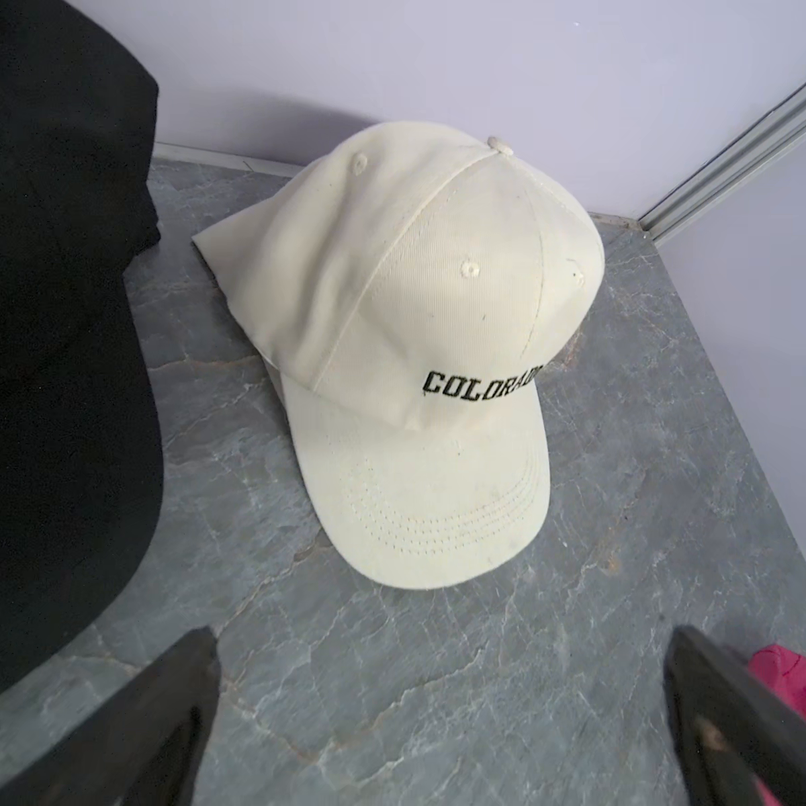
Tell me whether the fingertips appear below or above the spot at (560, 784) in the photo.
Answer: above
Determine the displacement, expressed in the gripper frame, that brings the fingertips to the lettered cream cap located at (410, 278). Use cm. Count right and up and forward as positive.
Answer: [-0.9, 4.3, 13.3]
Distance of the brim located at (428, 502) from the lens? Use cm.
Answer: 25.1
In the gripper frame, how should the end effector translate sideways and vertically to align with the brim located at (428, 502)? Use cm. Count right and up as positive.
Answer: [-0.1, -7.4]
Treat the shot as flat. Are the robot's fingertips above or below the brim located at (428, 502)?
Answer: below
